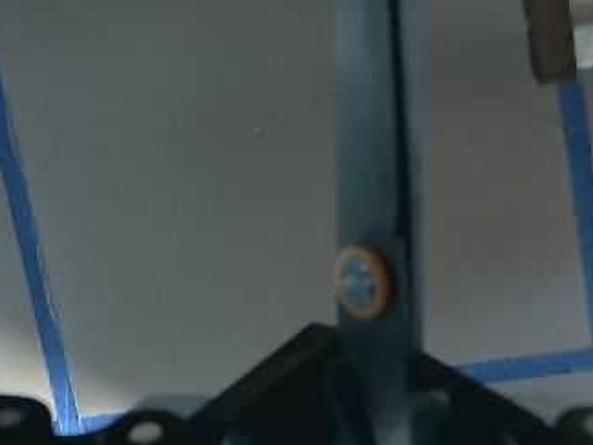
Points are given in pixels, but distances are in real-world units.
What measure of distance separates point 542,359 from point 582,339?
0.061 ft

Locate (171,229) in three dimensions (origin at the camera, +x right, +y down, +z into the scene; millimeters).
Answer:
(-54, 3, 367)

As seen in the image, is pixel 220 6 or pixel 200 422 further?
pixel 220 6

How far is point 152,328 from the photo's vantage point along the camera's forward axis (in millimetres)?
379

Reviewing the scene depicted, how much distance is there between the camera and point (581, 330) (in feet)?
1.187

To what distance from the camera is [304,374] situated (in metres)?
0.130

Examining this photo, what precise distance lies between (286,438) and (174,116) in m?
0.244

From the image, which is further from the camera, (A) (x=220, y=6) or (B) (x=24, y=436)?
(A) (x=220, y=6)

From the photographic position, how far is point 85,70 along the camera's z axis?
0.353m

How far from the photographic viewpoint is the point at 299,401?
0.423 feet

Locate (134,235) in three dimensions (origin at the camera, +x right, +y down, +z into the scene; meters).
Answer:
(-0.070, 0.005, 0.369)

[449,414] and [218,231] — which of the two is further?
[218,231]

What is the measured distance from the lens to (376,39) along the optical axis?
0.116 m

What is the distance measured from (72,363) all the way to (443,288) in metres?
0.167

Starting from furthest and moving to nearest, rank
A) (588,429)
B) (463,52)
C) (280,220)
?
(280,220), (463,52), (588,429)

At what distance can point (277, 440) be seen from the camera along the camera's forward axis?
125 millimetres

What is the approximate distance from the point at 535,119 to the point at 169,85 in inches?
5.87

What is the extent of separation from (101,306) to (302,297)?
0.292ft

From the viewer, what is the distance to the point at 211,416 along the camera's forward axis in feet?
0.374

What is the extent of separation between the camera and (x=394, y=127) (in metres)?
0.117

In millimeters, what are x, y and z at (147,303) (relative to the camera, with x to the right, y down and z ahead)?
(-65, 35, 376)

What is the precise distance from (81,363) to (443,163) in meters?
0.182

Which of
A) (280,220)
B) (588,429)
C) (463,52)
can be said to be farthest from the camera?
(280,220)
